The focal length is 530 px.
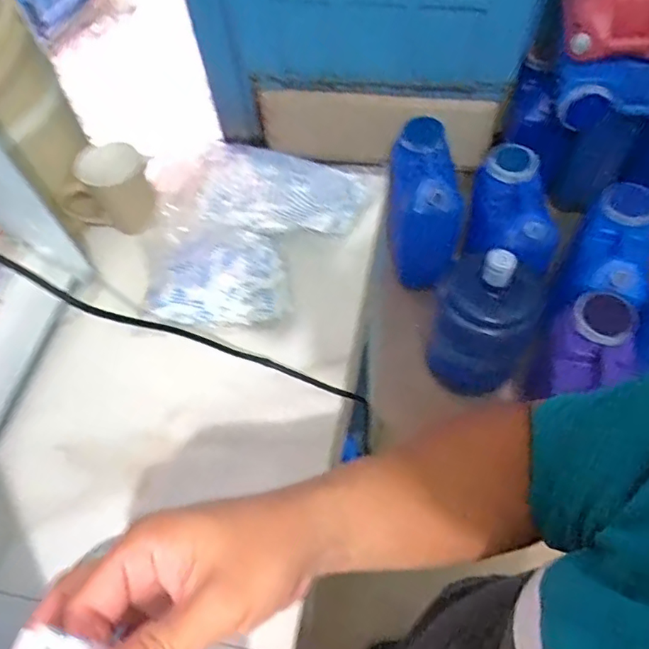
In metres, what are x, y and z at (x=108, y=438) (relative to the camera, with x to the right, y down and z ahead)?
(-0.237, 0.125, 0.578)

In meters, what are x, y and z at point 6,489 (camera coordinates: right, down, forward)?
(-0.335, 0.173, 0.555)

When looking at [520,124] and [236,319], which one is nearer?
[236,319]

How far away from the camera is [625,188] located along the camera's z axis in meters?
1.42

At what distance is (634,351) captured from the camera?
1120 millimetres

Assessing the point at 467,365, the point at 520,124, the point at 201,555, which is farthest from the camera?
the point at 520,124

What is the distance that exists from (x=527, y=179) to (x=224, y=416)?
3.630 ft

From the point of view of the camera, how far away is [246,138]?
207.9cm

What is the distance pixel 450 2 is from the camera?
4.252 feet

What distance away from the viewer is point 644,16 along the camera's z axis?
114.4 cm

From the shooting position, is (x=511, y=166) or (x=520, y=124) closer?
(x=511, y=166)

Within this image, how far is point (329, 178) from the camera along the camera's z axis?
72.7 centimetres

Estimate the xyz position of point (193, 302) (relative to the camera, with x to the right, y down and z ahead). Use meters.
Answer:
(-0.154, -0.025, 0.621)

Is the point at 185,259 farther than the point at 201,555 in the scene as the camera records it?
Yes

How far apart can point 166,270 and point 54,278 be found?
12.5 centimetres

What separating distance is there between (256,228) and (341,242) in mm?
108

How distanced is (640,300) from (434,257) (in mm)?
542

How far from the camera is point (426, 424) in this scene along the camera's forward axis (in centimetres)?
142.5

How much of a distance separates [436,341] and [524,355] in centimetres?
21.2

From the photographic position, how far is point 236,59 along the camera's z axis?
5.725 ft

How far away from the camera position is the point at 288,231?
0.67 meters

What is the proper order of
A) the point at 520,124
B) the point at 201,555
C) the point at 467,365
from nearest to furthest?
the point at 201,555
the point at 467,365
the point at 520,124

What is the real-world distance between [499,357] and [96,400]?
95.5cm
